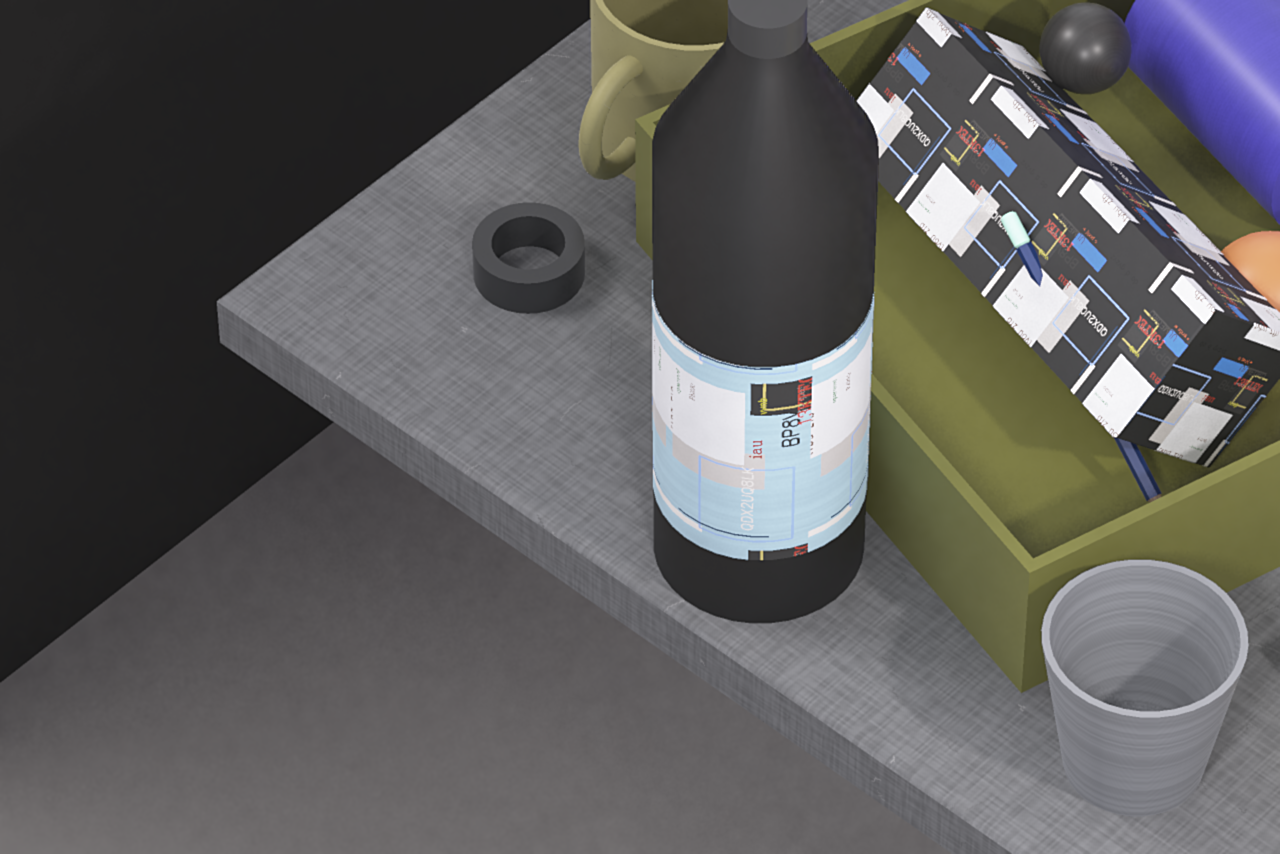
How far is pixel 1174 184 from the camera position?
100.39 inches

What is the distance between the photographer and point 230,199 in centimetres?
307.5

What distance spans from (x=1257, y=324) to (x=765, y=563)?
22.6cm

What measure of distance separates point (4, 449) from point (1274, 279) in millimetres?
848

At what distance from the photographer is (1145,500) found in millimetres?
2426

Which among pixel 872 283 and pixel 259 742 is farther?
pixel 259 742

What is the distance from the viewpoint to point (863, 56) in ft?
8.283

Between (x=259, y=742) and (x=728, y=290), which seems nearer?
(x=728, y=290)

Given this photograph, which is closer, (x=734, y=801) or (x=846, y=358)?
(x=846, y=358)

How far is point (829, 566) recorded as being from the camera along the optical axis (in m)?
2.375

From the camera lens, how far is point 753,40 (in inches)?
85.84

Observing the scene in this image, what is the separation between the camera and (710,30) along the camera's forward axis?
2.597m

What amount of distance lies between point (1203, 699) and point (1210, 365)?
0.595ft

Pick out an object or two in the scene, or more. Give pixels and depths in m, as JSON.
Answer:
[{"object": "box", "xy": [1090, 232], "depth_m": 2.406}]

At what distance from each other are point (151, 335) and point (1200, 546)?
878mm

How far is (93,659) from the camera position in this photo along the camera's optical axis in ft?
10.365

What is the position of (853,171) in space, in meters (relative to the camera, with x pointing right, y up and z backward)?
(0.082, 0.098, -2.222)

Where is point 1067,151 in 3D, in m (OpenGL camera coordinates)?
(0.179, 0.115, -2.427)
